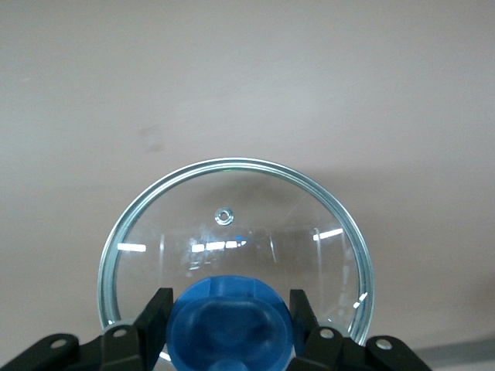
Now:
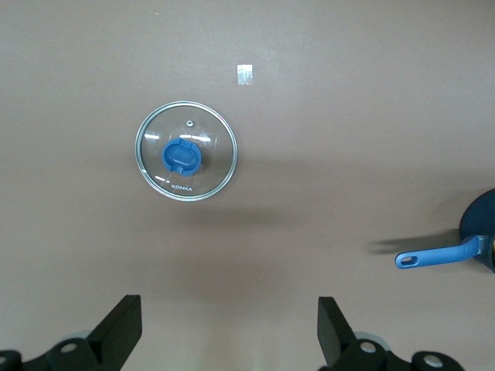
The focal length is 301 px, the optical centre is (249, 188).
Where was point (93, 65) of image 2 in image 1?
out of view
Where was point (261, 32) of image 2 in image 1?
[160, 82]
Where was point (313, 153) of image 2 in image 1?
[261, 236]
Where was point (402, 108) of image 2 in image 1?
[384, 157]
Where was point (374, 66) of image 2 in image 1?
[329, 103]
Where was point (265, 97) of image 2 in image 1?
[181, 167]
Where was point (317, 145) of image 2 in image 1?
[265, 224]
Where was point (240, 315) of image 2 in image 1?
out of view
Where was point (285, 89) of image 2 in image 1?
[205, 153]
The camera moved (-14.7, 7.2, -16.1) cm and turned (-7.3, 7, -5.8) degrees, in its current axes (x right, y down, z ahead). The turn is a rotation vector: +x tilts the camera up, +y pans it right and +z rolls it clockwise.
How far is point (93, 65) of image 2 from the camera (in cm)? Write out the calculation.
Match in image 1: out of view, so can't triangulate
Depth by eye ≈ 47.6 cm
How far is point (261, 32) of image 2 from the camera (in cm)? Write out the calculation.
Match in image 1: (160, 82)
Lens distortion: small
With the camera's turn undone = (160, 82) rotated by (7.3, -7, 5.8) degrees = (126, 19)
Disparity in x = 126 - 261 = -135 px
Pixels from centre = 126 - 249 = -123 px
Depth = (focal length · move right - pixels from centre · move ahead) / disparity = (301 · (-14.7) - (-123) · (-16.1)) / (-135) = (-4424.7 - 1980.3) / (-135) = -6405 / (-135) = 47.4 cm
